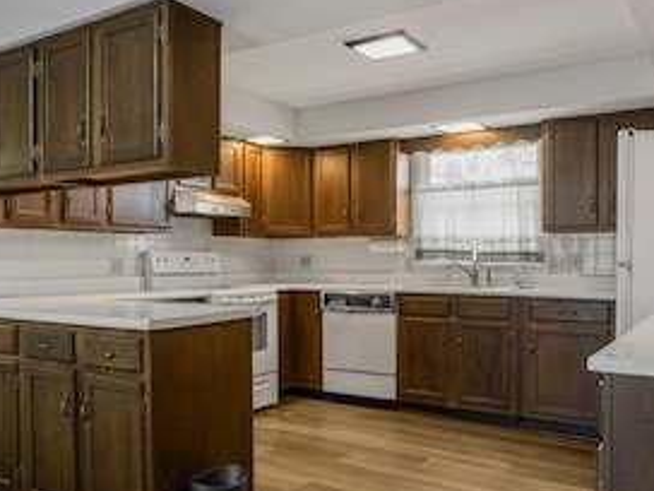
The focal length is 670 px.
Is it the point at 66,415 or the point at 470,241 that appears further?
the point at 470,241

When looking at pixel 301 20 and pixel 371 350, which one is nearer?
pixel 301 20

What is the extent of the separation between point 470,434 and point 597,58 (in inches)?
99.2

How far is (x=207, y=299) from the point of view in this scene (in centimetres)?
462

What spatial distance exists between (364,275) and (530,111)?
2004 millimetres

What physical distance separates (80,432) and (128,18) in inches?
67.0

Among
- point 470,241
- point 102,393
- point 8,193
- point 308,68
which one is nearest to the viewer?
point 102,393

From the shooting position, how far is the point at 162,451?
2.41 meters

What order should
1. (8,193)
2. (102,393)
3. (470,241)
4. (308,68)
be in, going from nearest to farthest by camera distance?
1. (102,393)
2. (8,193)
3. (308,68)
4. (470,241)

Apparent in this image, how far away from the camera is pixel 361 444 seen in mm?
4118

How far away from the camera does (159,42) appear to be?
8.68 ft

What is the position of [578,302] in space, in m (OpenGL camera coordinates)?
(1.57, -0.37, -4.40)

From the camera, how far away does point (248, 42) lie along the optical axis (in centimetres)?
312

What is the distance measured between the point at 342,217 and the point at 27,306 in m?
3.24

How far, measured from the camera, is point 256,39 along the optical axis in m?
3.10

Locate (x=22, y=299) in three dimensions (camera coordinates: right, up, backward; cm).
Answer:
(-168, -30, -353)

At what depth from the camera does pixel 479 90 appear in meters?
4.91

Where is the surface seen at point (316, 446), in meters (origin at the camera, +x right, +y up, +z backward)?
(-0.08, -1.23, -4.04)

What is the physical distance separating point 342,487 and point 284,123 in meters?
3.21

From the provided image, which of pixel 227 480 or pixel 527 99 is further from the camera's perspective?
pixel 527 99

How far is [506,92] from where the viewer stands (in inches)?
189

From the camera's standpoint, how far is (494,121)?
16.5ft

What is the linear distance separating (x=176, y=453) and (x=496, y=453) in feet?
7.23
